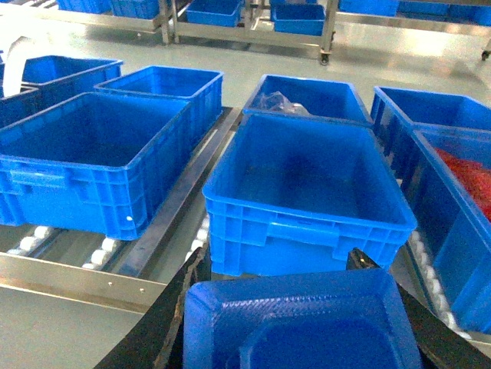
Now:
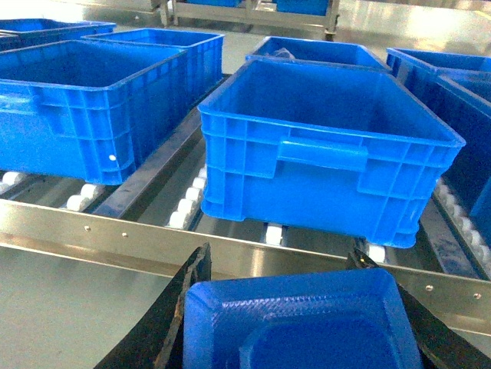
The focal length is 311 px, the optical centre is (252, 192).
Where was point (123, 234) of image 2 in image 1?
[141, 289]
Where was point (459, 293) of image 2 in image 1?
hidden
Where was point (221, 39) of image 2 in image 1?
[221, 78]
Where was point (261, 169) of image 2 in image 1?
[255, 239]
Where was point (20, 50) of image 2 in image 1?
[45, 111]
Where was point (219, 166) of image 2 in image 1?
[220, 235]
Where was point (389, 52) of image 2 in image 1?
[375, 92]
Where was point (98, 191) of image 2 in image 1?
[116, 243]
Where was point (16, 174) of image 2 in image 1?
[46, 228]
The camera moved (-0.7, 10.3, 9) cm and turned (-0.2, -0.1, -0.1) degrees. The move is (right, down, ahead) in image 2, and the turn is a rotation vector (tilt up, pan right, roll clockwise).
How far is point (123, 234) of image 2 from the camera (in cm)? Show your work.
In image 1: (141, 289)
Lens distortion: small
Corrected for the turn = (141, 289) rotated by (0.2, 0.1, 0.1) degrees = (142, 288)
Parallax in y = 288 − 234 = 54 px
Pixels from centre = 288 − 192 = 96 px
Depth = (focal length × move down − pixels from centre × move ahead) ÷ parallax = (311 × 10.3 − 96 × 9) ÷ 54 = (3203.3 − 864) ÷ 54 = 2339.3 ÷ 54 = 43.3 cm
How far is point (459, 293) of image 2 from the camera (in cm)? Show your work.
In image 1: hidden, so can't triangulate
Depth ≈ 39.0 cm
